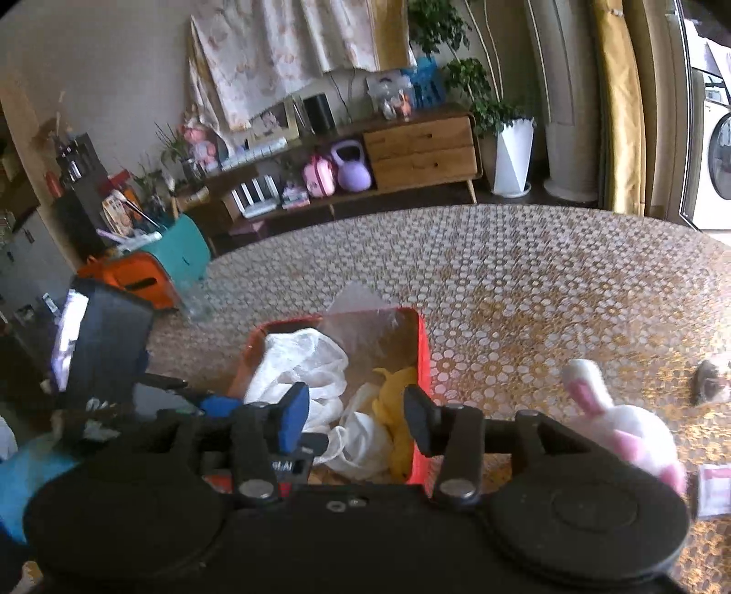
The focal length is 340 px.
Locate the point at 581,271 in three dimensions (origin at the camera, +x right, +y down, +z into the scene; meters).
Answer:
(0.298, -0.054, 0.383)

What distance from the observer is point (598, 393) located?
15.7 centimetres

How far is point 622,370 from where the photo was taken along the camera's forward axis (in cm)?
26.2

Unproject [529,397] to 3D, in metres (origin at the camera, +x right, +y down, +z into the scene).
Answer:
(0.159, 0.080, 0.283)

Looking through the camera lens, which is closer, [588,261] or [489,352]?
[489,352]

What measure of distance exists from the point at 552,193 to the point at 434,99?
2.573 ft

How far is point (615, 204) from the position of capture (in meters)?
1.146

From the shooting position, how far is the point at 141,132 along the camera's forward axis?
1.724 m

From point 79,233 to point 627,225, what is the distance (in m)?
3.086

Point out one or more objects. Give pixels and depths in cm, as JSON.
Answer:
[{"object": "tin", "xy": [423, 356], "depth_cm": 28.9}, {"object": "plush rabbit", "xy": [626, 434], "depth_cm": 13.0}]

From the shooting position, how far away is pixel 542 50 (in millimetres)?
1009

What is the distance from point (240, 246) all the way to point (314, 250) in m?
1.401

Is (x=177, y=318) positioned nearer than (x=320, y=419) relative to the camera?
No

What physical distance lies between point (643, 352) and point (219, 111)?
2049mm

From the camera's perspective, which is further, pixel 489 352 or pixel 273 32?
pixel 273 32

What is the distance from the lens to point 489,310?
1.255 feet

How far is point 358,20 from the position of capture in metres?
1.202

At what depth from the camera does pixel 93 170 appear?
6.003 ft
